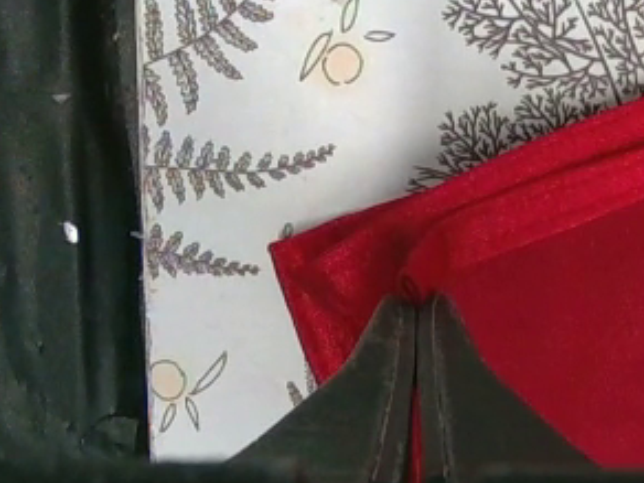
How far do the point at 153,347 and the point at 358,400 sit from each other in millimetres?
91

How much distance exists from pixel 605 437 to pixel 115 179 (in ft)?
0.354

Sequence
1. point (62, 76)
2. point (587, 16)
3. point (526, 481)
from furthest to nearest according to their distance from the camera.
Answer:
point (62, 76) > point (587, 16) > point (526, 481)

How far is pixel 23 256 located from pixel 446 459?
0.123 m

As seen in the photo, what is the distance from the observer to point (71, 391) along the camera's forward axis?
18.6cm

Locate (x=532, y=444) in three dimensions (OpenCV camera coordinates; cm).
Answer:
(2.0, 2.0, 8.3)

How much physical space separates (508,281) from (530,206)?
0.61 inches

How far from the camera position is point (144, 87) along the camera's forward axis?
0.165 m

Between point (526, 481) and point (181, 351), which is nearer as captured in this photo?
point (526, 481)

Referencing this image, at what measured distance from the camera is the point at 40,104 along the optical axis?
6.69 inches

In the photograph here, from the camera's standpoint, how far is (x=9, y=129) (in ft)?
0.565

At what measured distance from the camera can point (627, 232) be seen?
0.507ft

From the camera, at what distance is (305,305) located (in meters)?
0.167

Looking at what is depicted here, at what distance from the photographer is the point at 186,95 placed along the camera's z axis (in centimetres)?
16.4

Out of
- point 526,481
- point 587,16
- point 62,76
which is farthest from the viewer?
point 62,76

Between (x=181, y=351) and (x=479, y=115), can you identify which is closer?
(x=479, y=115)

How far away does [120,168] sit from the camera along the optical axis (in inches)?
6.76

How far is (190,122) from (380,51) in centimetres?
3.8

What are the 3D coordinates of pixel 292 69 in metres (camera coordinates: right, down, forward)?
(-0.005, -0.031, 0.159)

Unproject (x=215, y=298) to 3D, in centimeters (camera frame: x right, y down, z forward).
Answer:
(-2.1, 1.1, 17.4)

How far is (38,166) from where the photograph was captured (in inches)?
6.82

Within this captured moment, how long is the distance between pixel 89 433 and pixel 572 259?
105mm

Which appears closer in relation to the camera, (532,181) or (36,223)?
(532,181)
